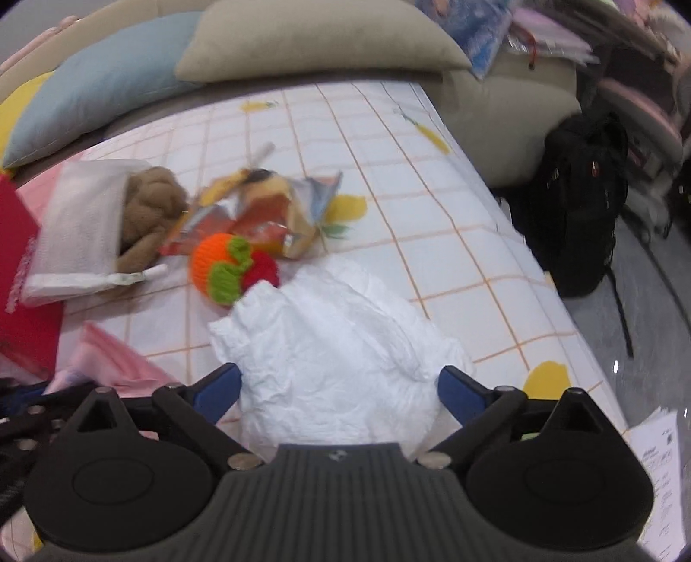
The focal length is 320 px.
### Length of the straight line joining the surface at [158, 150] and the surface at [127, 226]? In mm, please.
180

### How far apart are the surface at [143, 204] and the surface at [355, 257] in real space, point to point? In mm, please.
156

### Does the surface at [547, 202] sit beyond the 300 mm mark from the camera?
yes

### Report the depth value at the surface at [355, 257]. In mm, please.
214

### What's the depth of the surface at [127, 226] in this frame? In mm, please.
186

